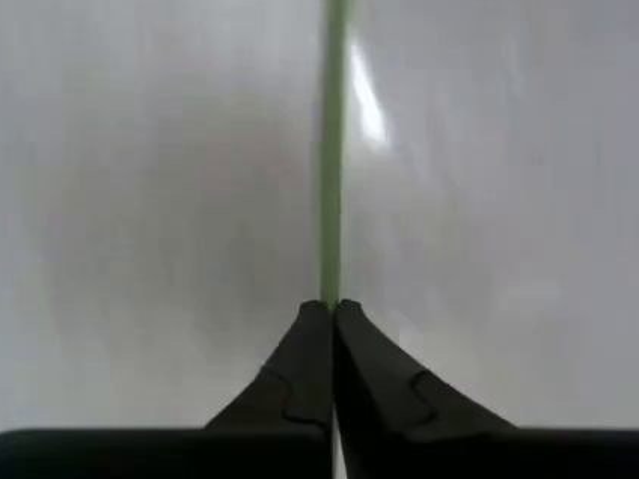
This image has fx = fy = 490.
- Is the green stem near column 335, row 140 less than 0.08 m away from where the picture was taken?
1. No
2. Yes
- 1
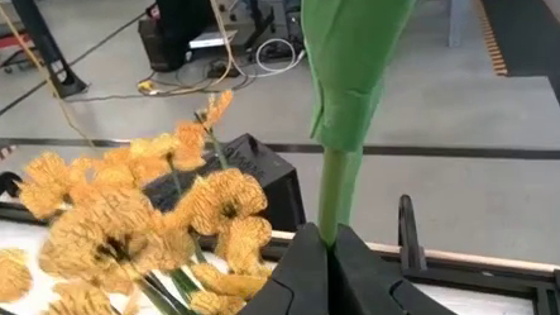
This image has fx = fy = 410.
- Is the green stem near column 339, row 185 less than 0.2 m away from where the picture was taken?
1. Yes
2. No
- 1
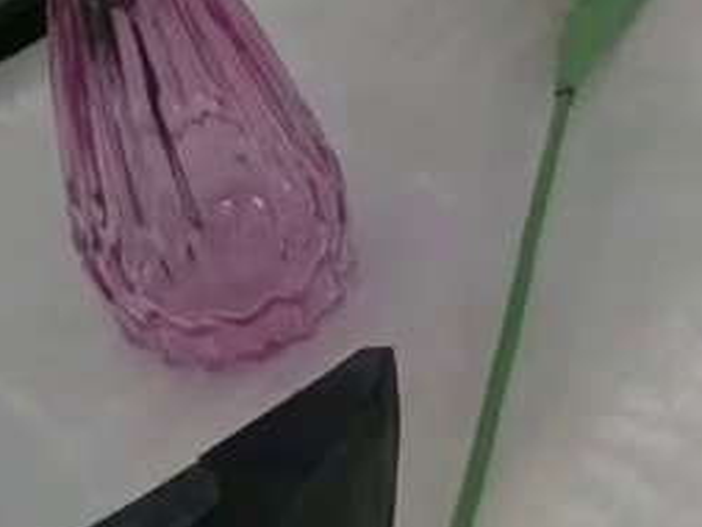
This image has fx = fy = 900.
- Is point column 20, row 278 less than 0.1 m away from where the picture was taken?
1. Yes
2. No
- 2
